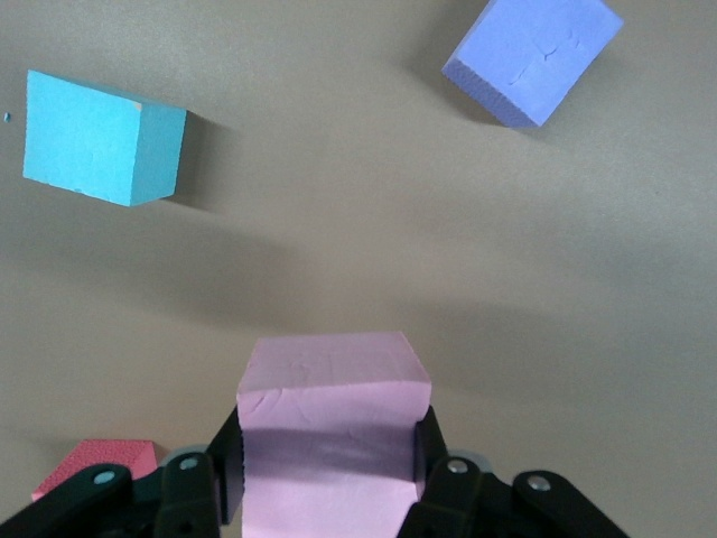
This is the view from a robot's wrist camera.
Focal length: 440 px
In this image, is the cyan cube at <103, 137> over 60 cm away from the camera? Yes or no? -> No.
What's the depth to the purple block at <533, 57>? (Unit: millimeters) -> 222 mm.
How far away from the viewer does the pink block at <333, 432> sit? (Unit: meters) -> 0.137 m.
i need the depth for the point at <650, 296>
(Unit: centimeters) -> 32.2 cm.
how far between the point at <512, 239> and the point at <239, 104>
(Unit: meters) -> 0.210 m.
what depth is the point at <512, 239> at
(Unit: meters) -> 0.311 m.
